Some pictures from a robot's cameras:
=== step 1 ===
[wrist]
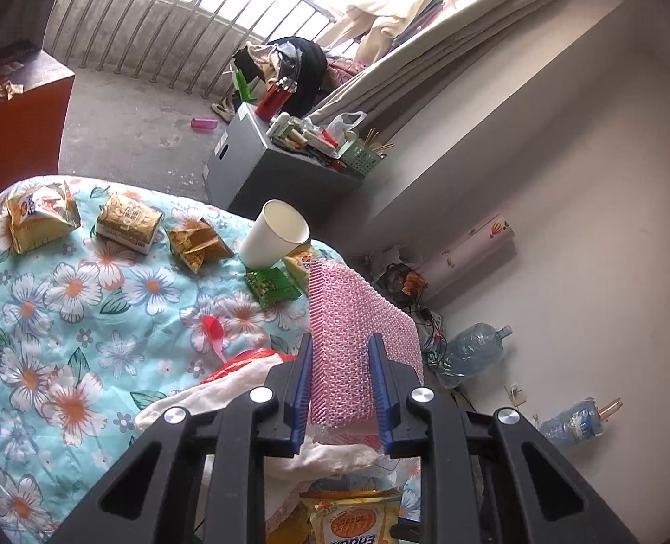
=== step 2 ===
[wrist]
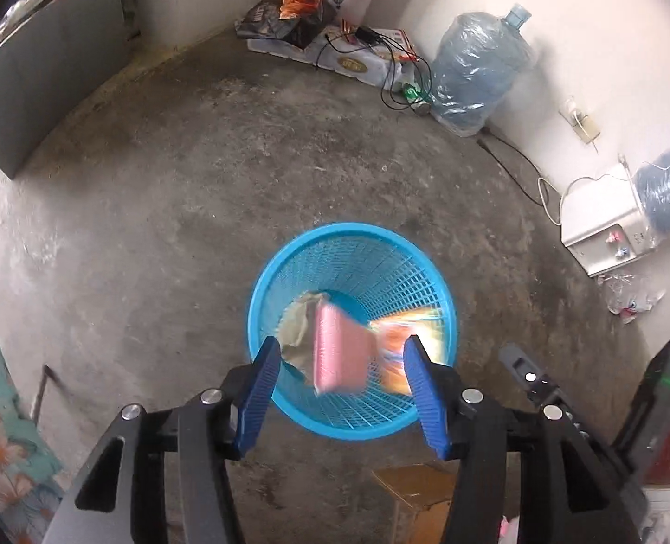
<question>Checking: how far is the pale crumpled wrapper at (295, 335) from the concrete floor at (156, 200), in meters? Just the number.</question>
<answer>0.41</answer>
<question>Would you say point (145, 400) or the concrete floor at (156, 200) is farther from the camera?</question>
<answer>concrete floor at (156, 200)</answer>
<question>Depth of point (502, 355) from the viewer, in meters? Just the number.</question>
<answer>0.18</answer>
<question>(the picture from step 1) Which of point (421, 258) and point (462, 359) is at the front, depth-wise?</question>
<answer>point (462, 359)</answer>
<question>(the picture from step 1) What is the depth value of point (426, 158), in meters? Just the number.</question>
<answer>1.22</answer>
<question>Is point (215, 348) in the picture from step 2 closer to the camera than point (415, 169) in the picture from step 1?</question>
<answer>Yep.</answer>
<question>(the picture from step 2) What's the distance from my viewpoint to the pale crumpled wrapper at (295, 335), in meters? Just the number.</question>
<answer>0.44</answer>
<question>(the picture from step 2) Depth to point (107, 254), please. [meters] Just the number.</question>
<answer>0.45</answer>
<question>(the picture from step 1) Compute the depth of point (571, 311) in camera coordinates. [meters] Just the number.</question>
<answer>1.23</answer>
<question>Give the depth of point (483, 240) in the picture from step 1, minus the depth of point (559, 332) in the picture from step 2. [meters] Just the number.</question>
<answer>0.70</answer>
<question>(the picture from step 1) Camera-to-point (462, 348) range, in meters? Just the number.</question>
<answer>1.45</answer>
